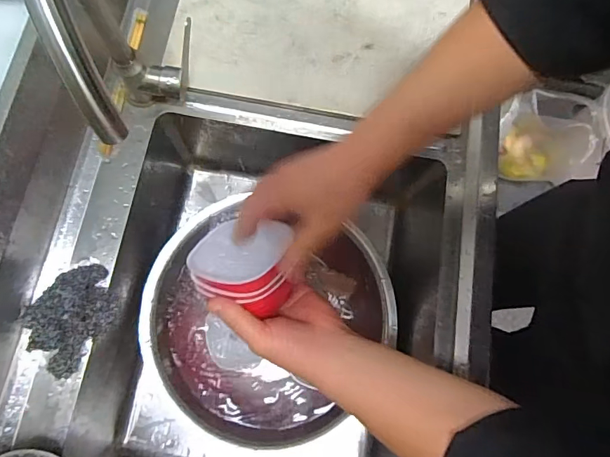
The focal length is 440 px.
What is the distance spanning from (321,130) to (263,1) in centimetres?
21.8

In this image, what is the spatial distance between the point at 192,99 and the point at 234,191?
10.44 inches

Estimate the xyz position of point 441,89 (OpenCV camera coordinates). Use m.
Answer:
(0.115, -0.118, 0.365)

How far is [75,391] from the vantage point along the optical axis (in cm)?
52.0

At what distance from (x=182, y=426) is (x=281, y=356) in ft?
1.403

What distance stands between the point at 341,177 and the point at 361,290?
15.93 inches

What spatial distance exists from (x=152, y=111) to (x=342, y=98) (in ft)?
0.870

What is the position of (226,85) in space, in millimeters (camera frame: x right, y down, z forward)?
(-110, -200, 587)

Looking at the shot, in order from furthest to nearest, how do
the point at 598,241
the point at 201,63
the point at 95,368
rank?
the point at 95,368
the point at 201,63
the point at 598,241

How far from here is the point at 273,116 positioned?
0.593 m

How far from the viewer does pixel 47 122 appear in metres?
0.467

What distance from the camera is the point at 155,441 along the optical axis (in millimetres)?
742

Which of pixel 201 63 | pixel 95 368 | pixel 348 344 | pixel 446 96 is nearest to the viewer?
pixel 446 96

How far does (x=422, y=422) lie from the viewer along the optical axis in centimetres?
38.0

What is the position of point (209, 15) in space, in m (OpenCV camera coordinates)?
(-0.140, -0.312, 0.606)

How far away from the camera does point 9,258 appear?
476 millimetres

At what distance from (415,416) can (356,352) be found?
71 mm

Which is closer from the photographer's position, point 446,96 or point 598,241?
point 598,241

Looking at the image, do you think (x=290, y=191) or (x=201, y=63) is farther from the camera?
(x=201, y=63)

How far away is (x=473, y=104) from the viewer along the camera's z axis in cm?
37.1

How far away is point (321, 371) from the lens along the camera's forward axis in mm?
423

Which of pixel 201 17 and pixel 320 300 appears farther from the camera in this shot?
pixel 201 17

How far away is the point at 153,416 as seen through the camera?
0.753 metres
